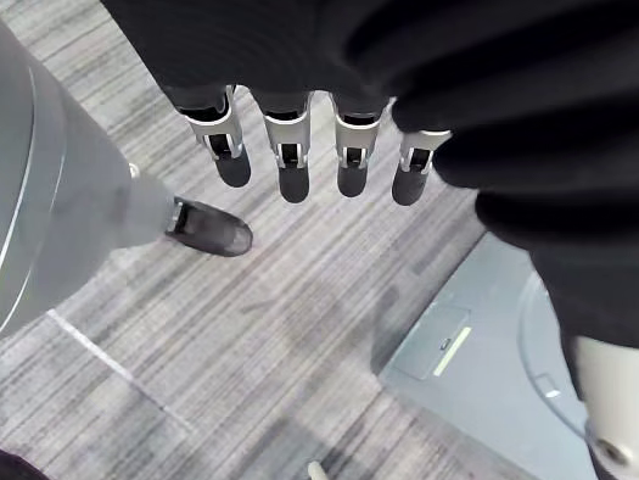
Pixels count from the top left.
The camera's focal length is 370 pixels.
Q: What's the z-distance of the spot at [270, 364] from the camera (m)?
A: 0.637
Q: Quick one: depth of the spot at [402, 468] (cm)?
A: 74.4
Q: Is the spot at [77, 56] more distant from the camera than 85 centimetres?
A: no
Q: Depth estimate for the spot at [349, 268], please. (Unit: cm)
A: 69.1
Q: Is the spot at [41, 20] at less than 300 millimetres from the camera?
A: no
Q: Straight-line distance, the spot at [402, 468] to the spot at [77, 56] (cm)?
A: 92.2
